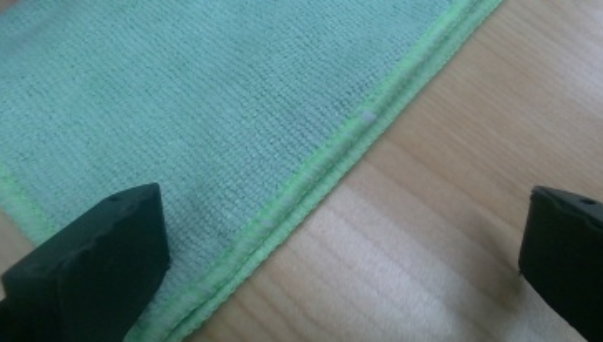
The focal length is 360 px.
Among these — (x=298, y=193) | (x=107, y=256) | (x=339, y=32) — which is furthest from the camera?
(x=339, y=32)

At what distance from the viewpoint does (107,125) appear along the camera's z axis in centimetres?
11.0

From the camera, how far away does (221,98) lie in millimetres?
114

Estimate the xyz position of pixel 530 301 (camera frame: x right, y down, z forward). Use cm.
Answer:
(6.1, 3.5, 9.4)

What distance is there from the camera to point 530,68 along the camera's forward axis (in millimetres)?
126

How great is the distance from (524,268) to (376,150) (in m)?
0.050

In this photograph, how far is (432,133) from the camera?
114mm

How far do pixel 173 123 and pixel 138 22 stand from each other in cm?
4.1

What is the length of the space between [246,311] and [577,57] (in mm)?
143

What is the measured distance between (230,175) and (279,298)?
3.7 cm

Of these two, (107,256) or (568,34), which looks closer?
(107,256)

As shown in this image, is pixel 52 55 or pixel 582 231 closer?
pixel 582 231

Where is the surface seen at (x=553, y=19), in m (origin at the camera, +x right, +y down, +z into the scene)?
(0.097, -0.058, 0.136)

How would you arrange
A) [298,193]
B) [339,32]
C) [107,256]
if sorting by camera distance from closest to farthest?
[107,256] → [298,193] → [339,32]

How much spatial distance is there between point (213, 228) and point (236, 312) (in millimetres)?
23

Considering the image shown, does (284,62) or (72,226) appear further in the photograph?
(284,62)

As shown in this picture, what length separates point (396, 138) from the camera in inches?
4.47

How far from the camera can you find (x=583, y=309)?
0.067 meters

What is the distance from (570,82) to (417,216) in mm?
78

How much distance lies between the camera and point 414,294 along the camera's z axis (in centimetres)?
9.4

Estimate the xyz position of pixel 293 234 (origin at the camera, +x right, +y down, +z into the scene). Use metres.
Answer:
(-0.002, 0.018, 0.101)

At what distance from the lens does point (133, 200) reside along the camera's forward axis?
74 mm

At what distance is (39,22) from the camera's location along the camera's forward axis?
0.124m
